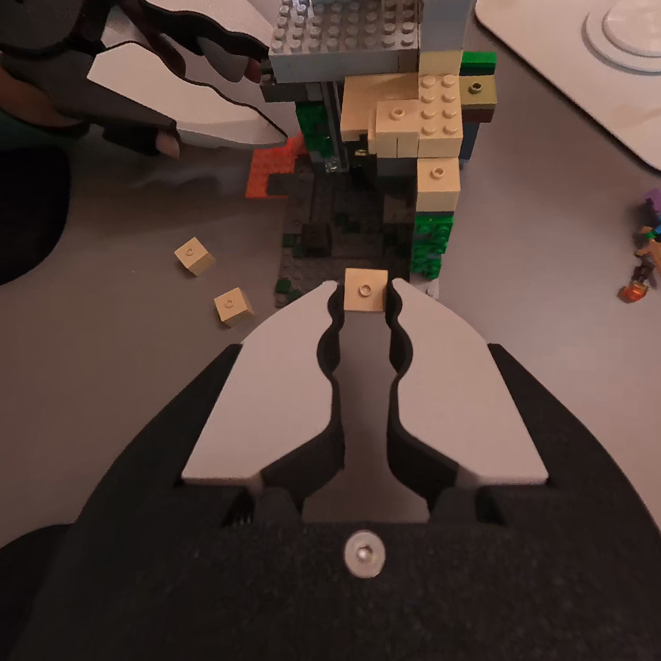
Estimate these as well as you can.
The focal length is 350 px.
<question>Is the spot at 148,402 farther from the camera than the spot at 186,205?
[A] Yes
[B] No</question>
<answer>B</answer>
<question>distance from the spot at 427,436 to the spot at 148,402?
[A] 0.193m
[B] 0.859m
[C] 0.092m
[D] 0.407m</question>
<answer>A</answer>
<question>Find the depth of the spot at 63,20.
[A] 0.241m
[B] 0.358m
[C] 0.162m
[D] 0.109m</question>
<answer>C</answer>
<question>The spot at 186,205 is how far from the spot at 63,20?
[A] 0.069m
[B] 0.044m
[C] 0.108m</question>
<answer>C</answer>
